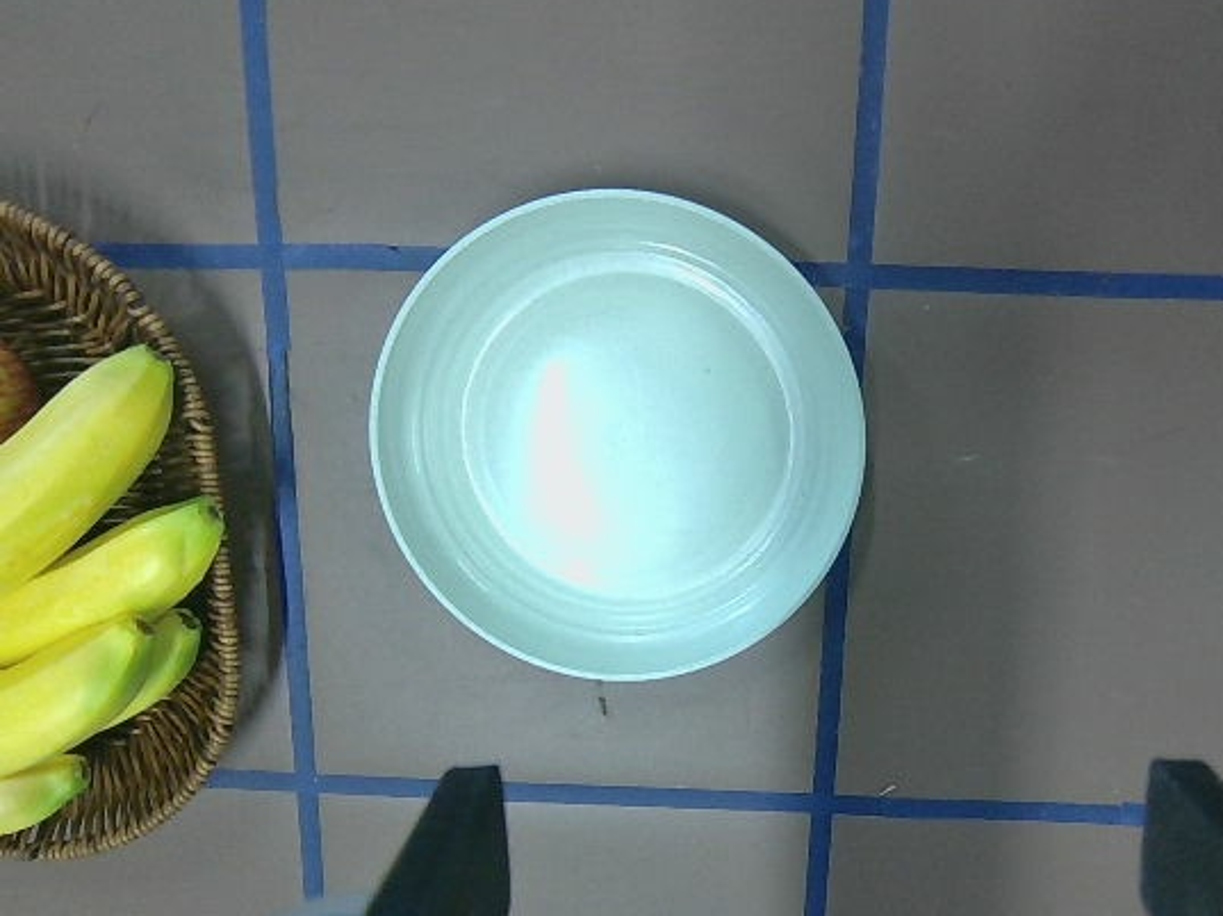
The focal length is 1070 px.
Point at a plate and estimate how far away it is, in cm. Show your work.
Position in the image: (620, 420)
Edge pixels: (539, 202), (694, 669)
Apparent span = sqrt((694 - 539)**2 + (669 - 202)**2) = 492 px
Real span ~ 19.8 cm
Distance from the camera = focal length * real span / apparent span = 1070 * 19.8 / 492 = 43.1 cm
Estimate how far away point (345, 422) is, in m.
0.453
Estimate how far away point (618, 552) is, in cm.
45.8
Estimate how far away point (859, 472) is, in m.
0.425
